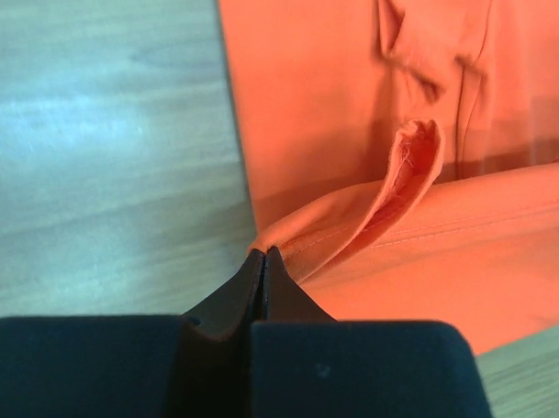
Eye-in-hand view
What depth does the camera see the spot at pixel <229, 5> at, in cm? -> Approximately 16.4 centimetres
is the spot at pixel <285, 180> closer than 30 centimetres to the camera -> Yep
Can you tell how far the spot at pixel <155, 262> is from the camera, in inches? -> Approximately 7.4 inches
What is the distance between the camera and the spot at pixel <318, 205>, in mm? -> Approximately 145 millimetres
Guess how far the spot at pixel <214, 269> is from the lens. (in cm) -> Approximately 19.8 centimetres
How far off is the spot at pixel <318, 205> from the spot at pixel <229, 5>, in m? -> Approximately 0.102 metres
